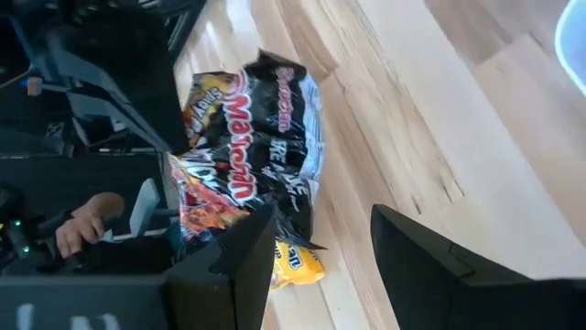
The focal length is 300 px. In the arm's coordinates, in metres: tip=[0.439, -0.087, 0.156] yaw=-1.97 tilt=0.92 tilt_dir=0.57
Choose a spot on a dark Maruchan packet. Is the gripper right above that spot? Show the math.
Dark Maruchan packet: at (249, 166)
Going straight down, the gripper lands at: (470, 208)
Offset right in the picture: about -0.059 m
Offset up in the picture: about 0.023 m
Picture right, in the arm's axes = (cos(yaw), sin(yaw)) = (cos(-1.97), sin(-1.97)) = (-0.389, -0.921)
Picture up, in the arm's axes = (-sin(yaw), cos(yaw)) = (0.921, -0.389)
Move = offset right * picture right + offset up * picture up = -0.059 * (-0.389, -0.921) + 0.023 * (0.921, -0.389) = (0.044, 0.045) m
Goal = tip + move = (0.439, -0.087) + (0.044, 0.045) = (0.483, -0.042) m
Distance to move = sqrt(0.044^2 + 0.045^2) = 0.063 m
Lined up (within 0.02 m)? 0.063 >= 0.02, so no
